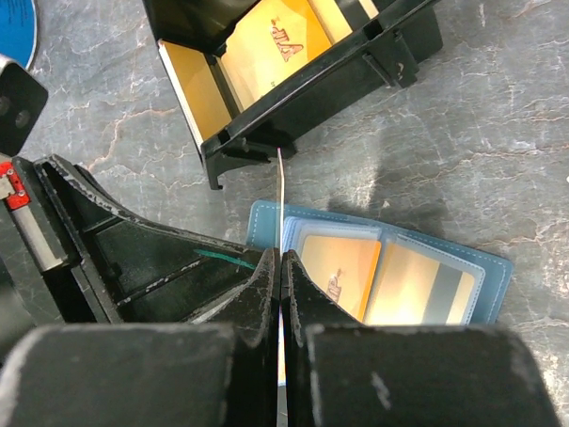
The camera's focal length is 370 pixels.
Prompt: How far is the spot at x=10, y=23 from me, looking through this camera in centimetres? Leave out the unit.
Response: 39.0

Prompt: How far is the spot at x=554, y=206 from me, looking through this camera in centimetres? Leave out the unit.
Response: 19.3

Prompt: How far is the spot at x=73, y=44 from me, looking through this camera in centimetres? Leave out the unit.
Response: 38.4

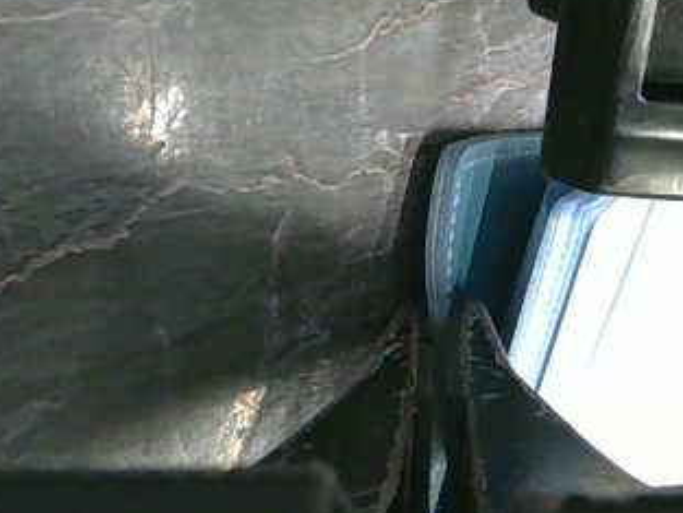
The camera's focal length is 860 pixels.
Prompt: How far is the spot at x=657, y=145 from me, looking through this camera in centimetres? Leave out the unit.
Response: 10.4

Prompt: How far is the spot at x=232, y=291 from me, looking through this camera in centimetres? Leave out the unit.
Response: 11.6

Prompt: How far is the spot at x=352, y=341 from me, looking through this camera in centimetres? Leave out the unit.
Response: 14.3

